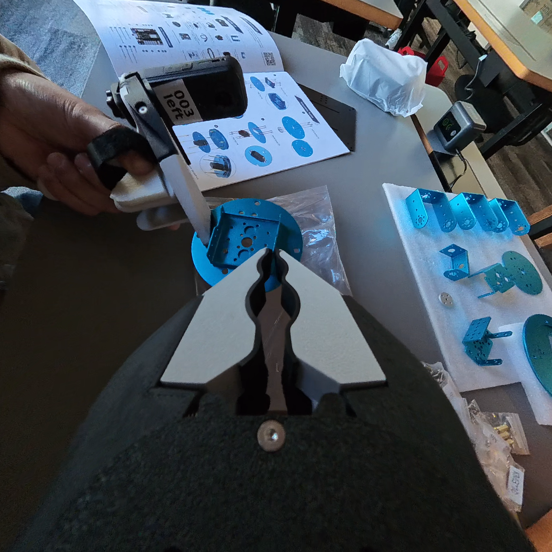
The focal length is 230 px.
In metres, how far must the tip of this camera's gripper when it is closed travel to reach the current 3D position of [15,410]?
0.217

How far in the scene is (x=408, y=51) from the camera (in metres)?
2.055

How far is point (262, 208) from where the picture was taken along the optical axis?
177 millimetres

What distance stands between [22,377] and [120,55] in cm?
40.7

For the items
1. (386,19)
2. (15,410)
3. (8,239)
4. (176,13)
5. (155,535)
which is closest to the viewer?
(155,535)

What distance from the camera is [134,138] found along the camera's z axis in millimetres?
160

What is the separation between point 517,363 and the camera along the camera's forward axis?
0.301m

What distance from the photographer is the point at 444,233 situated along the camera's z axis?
375 mm

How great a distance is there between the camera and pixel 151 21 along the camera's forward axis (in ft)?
1.154

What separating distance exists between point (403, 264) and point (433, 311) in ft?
0.238

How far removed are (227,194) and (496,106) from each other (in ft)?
7.665

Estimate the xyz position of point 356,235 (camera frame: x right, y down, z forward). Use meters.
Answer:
(0.114, -0.058, 0.327)

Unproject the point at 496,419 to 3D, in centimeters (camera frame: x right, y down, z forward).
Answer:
(25.5, 16.7, 26.9)

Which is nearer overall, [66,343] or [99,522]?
[99,522]

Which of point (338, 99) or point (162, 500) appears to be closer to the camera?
point (162, 500)

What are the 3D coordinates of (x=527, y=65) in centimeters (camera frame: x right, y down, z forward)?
(106.2, -88.9, 97.7)

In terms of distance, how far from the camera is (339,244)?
31.2 centimetres

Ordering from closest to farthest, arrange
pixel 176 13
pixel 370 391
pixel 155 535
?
pixel 155 535, pixel 370 391, pixel 176 13

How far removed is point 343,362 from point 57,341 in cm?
23.3

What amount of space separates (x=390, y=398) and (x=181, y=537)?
51mm

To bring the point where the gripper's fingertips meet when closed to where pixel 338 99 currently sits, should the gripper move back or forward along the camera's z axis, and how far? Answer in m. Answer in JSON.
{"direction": "forward", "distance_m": 0.306}

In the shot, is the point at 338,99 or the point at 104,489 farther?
the point at 338,99

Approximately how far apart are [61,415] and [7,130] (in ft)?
0.714

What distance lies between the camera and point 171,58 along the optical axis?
0.346 metres

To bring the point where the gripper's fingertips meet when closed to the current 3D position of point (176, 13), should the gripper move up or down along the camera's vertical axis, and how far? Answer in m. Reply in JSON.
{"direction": "up", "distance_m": 0.423}

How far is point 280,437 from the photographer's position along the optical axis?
51 mm

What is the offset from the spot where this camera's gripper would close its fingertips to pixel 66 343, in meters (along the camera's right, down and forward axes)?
(-0.170, 0.070, 0.037)
